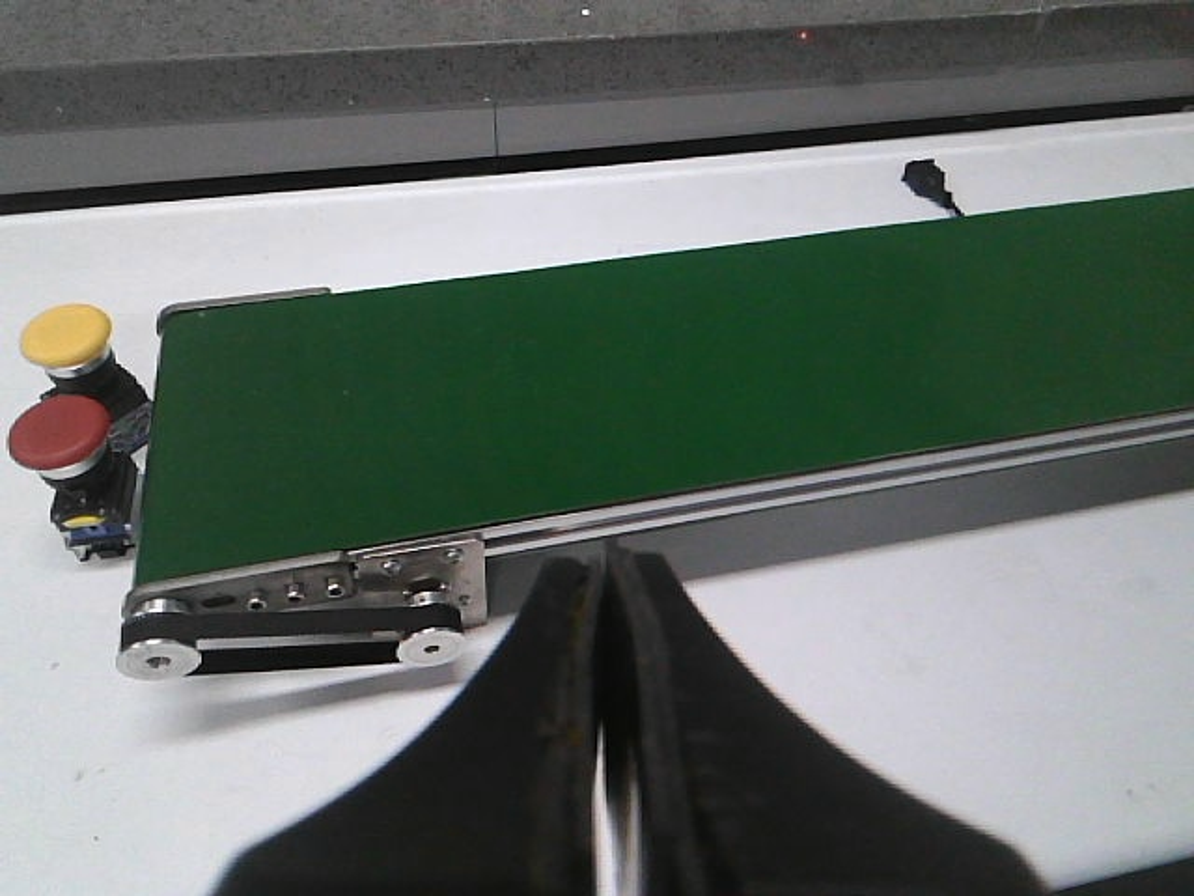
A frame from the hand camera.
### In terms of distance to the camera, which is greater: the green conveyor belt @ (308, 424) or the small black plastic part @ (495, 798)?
green conveyor belt

